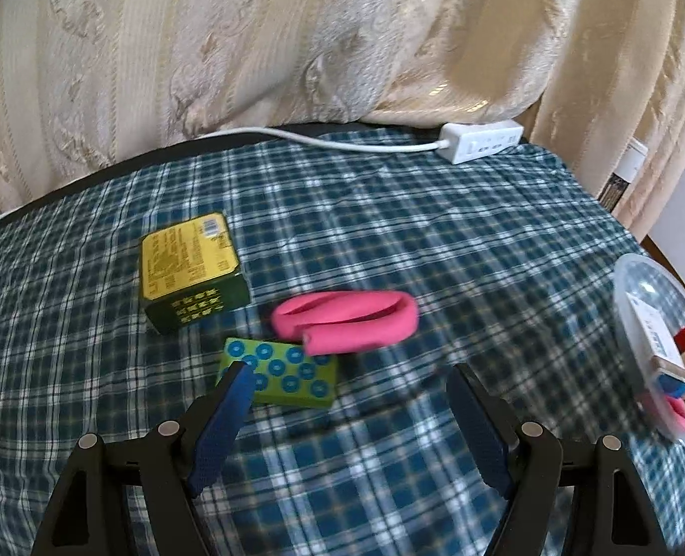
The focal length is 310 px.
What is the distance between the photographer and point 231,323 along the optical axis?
0.179 m

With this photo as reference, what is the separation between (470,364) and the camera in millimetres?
172

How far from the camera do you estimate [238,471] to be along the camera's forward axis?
0.123 metres

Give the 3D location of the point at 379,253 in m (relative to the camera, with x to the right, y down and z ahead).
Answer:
(0.027, -0.019, 0.228)

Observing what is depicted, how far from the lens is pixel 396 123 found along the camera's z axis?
357 millimetres

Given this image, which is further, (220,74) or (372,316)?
(220,74)

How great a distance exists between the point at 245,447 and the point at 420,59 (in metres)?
0.460

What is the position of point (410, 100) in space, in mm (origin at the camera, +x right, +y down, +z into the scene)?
(88, -232, 346)

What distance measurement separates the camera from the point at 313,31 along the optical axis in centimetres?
22.4

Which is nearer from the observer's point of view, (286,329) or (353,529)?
(353,529)

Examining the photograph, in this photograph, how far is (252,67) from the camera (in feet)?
0.865

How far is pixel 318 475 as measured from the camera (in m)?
0.127

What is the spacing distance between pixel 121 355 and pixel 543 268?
0.337m

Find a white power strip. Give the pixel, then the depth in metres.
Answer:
(483, 142), 0.343 metres

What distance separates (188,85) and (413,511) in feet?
1.373

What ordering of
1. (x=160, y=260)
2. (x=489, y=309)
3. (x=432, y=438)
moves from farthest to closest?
(x=489, y=309), (x=160, y=260), (x=432, y=438)

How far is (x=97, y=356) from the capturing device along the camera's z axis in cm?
15.0

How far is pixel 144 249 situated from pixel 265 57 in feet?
0.766

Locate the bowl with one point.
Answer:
(620, 294)
